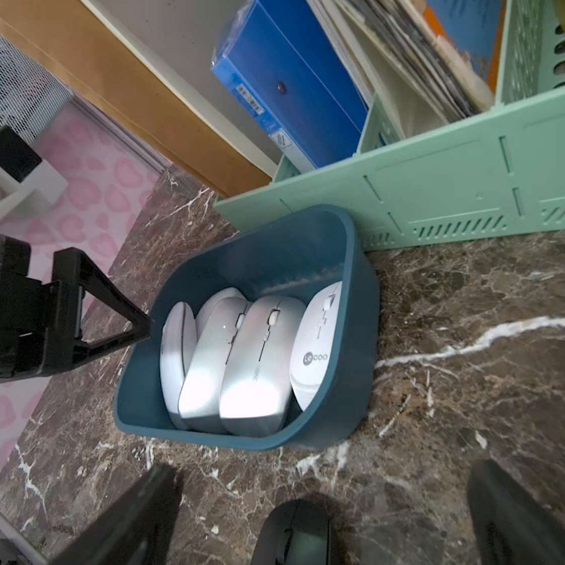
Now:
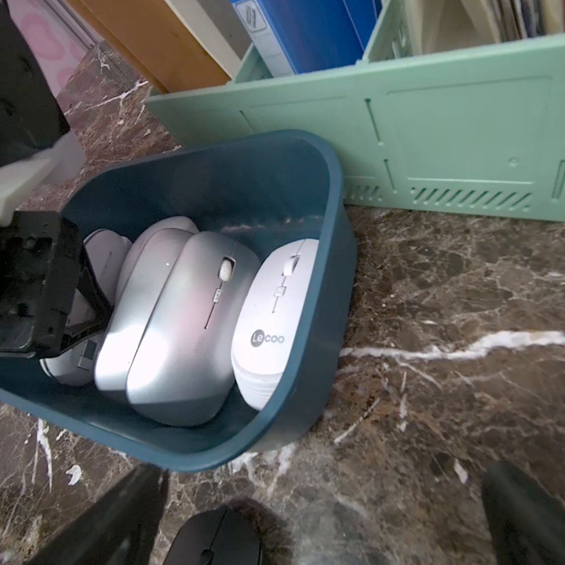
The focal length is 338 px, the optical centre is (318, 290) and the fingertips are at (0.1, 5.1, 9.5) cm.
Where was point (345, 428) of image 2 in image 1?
[386, 422]
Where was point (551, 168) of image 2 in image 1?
[508, 195]
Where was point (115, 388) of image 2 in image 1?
[205, 414]
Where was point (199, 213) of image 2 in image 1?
[255, 279]
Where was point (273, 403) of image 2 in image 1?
[316, 401]
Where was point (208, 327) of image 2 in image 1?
[263, 359]
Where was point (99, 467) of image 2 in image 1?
[197, 490]
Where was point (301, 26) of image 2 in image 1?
[320, 137]
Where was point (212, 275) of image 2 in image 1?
[263, 322]
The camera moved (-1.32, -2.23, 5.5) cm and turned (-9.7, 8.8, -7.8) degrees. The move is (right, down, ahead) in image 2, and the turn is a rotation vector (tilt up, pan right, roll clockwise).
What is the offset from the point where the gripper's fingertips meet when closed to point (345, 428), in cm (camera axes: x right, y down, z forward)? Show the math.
In image 1: (386, 422)
Lens distortion: small
Corrected for the turn = (386, 422) rotated by (9.7, -8.8, 7.8) degrees = (318, 362)
Parallax in y = 362 - 428 = -66 px
Pixels from centre = 362 - 290 = 72 px
Depth = (focal length * move down - pixels from centre * move ahead) / parallax = (338 * (-2.23) - 72 * 5.5) / (-66) = (-753.74 - 396) / (-66) = -1149.74 / (-66) = 17.4 cm
Right of the camera ≈ 1.4 cm
Down from the camera ≈ 6.6 cm
From the fingertips = (right, down, depth) - fingertips = (1.4, 6.6, 17.4) - (0.1, 5.1, 9.5) = (1.3, 1.5, 7.9) cm
Between the fingers? no
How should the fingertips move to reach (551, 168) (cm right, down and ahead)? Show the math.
In image 1: (508, 195)
Lens distortion: small
Corrected for the turn = (508, 195) rotated by (9.7, -8.8, 7.8) degrees = (467, 163)
Parallax in x = 467 - 551 = -84 px
Pixels from centre = 467 - 318 = 149 px
Depth = (focal length * move right - pixels from centre * move ahead) / parallax = (338 * (-1.32) - 149 * 5.5) / (-84) = (-446.16 - 819.5) / (-84) = -1265.66 / (-84) = 15.1 cm
Right of the camera ≈ 10.5 cm
Down from the camera ≈ -5.1 cm
From the fingertips = (right, down, depth) - fingertips = (10.5, -5.1, 15.1) - (0.1, 5.1, 9.5) = (10.4, -10.2, 5.6) cm
Between the fingers? no
